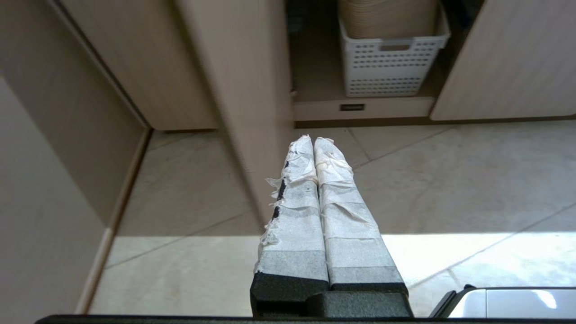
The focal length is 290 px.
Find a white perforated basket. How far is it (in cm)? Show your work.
Location: (387, 63)
Edges: (343, 62), (439, 48)
Apparent size = sqrt((439 - 343)^2 + (62 - 48)^2) = 97 px
True size: about 24.4 cm
Depth = focal length * true size / apparent size = 290 * 24.4 / 97 = 72.9 cm
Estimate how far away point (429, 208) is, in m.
0.765
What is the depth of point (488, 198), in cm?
76.6
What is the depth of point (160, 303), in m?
0.685
